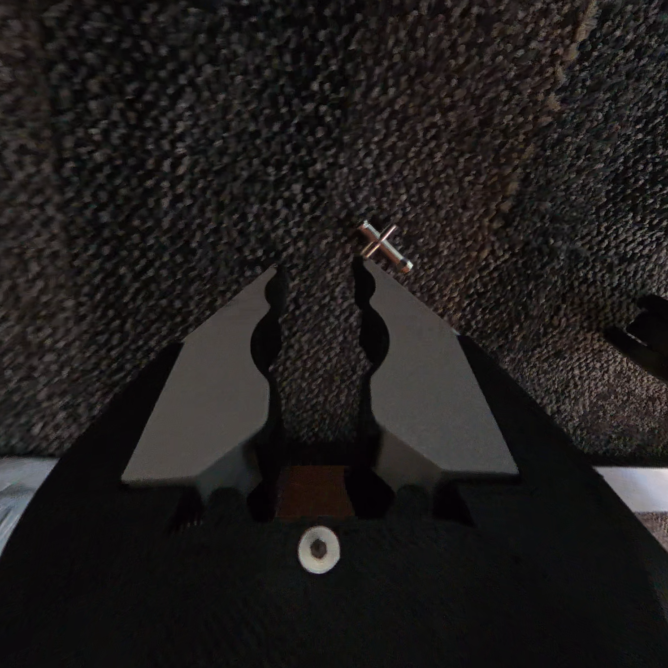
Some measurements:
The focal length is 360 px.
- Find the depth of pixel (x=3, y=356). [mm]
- Approximately 222 millimeters.
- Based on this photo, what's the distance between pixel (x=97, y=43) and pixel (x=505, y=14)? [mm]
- Approximately 192 millimeters.
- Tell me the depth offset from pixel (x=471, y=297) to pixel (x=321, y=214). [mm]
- Approximately -53 millimeters.
